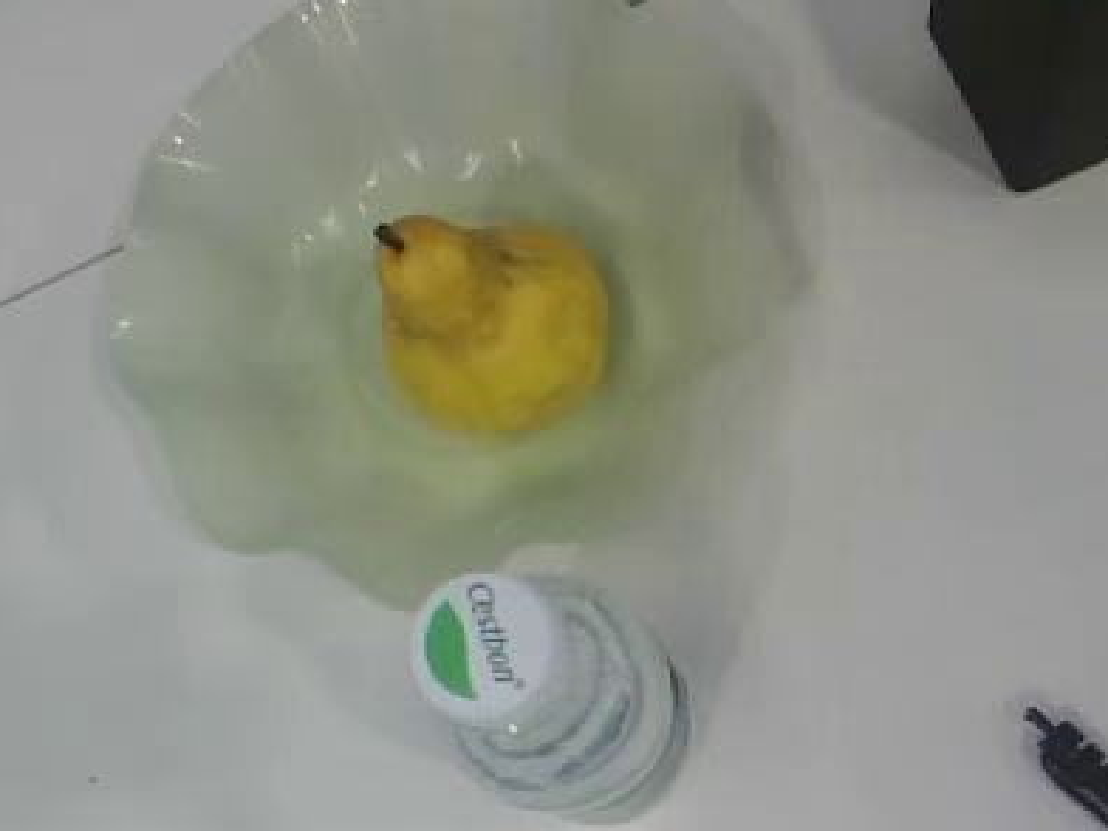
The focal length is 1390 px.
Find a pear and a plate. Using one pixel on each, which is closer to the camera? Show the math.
Pear: pixel (493, 317), depth ≈ 41.7 cm
Plate: pixel (227, 405), depth ≈ 47.1 cm
Depths: 41.7 < 47.1
Closer: pear
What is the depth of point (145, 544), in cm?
50.2
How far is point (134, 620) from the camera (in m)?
0.497
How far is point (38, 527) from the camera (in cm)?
51.3
